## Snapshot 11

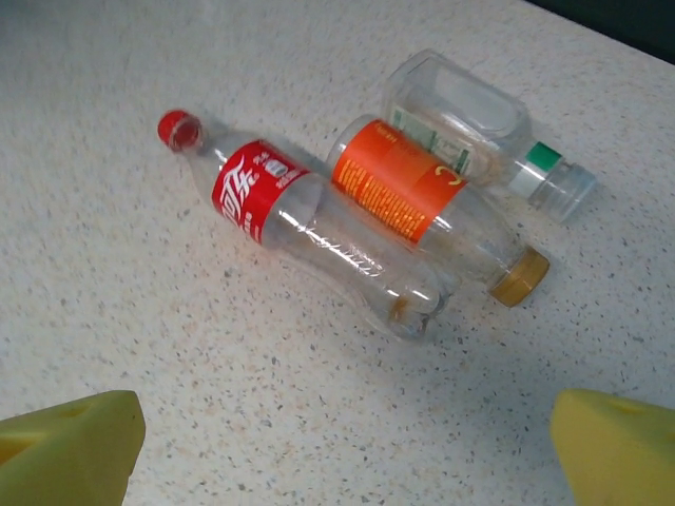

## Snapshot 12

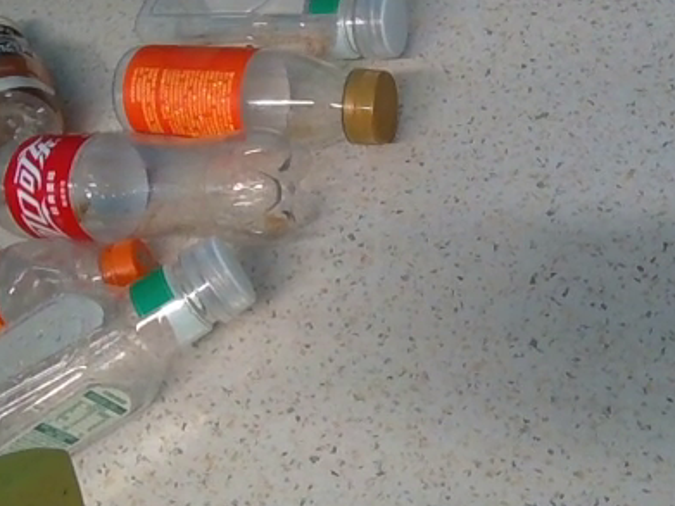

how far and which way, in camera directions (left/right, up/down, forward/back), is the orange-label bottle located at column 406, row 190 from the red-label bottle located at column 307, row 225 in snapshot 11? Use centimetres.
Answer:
6.2 to the right; 2.3 up; 0.3 forward
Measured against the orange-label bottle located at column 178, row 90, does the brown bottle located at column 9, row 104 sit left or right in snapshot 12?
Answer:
left
